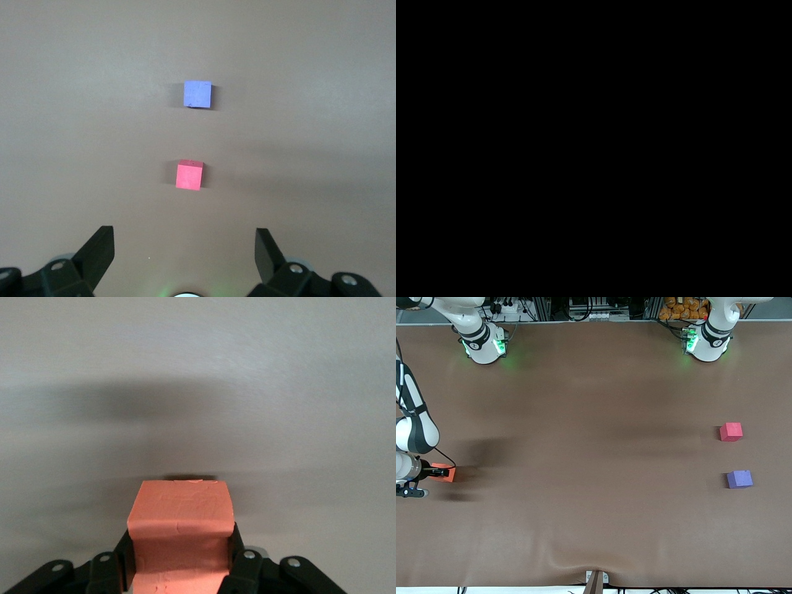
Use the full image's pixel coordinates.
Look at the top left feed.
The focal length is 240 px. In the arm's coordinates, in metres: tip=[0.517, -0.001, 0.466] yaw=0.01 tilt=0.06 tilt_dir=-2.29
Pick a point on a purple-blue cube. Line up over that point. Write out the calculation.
Purple-blue cube: at (197, 94)
Spot straight below the gripper: (203, 151)
Error right in the image ~ -0.010 m
Error up in the image ~ 0.141 m
Image right, in the arm's axes = (cos(yaw), sin(yaw)) = (cos(0.01), sin(0.01)) = (1.000, 0.010)
Image up, in the arm's axes = (-sin(yaw), cos(yaw)) = (-0.010, 1.000)
Move = error right * image right + error up * image up = -0.010 * (1.000, 0.010) + 0.141 * (-0.010, 1.000) = (-0.011, 0.141) m
Target = tip + move = (0.517, -0.001) + (-0.011, 0.141) = (0.506, 0.140) m
Length of the move = sqrt((-0.011)**2 + 0.141**2) = 0.141 m
Already lined up (within 0.02 m)? 0.141 >= 0.02, so no
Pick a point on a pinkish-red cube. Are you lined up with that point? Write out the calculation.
Pinkish-red cube: at (188, 175)
Spot straight below the gripper: (203, 151)
Error right in the image ~ -0.035 m
Error up in the image ~ -0.052 m
Image right, in the arm's axes = (cos(yaw), sin(yaw)) = (cos(0.01), sin(0.01)) = (1.000, 0.010)
Image up, in the arm's axes = (-sin(yaw), cos(yaw)) = (-0.010, 1.000)
Move = error right * image right + error up * image up = -0.035 * (1.000, 0.010) + (-0.052) * (-0.010, 1.000) = (-0.034, -0.052) m
Target = tip + move = (0.517, -0.001) + (-0.034, -0.052) = (0.483, -0.053) m
Length of the move = sqrt((-0.034)**2 + (-0.052)**2) = 0.062 m
Lined up (within 0.02 m)? 0.062 >= 0.02, so no
